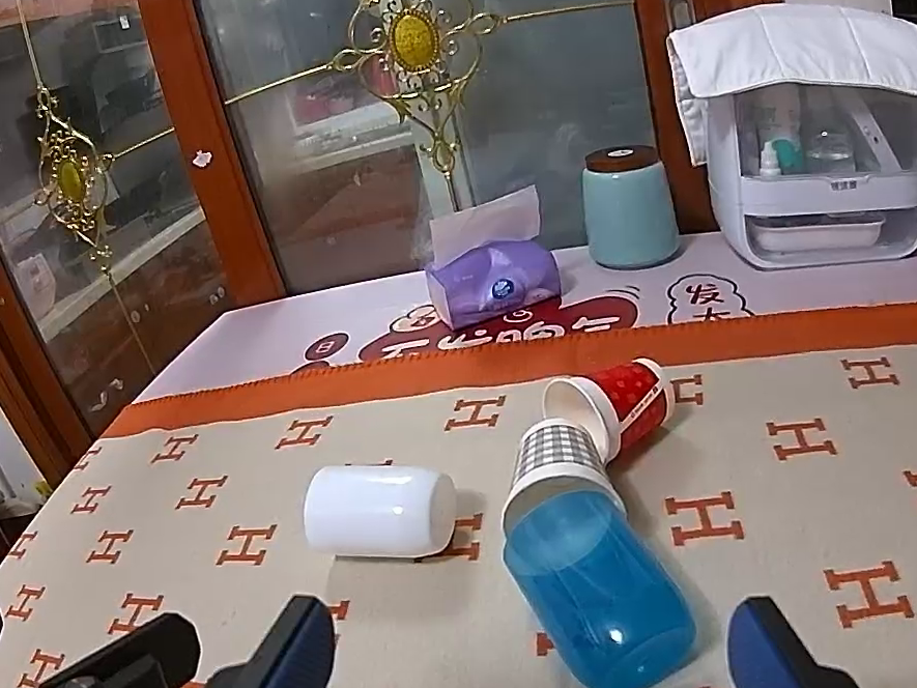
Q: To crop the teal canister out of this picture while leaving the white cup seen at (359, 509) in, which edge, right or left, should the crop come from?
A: right
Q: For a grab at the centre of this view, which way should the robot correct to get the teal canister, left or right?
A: right
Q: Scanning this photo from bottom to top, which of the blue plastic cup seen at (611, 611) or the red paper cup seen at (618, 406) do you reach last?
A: the red paper cup
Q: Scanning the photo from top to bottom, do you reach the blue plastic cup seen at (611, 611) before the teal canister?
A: no
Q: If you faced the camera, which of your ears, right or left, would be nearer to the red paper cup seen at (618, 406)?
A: left
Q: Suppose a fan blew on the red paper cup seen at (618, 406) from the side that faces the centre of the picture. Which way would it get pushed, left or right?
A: right
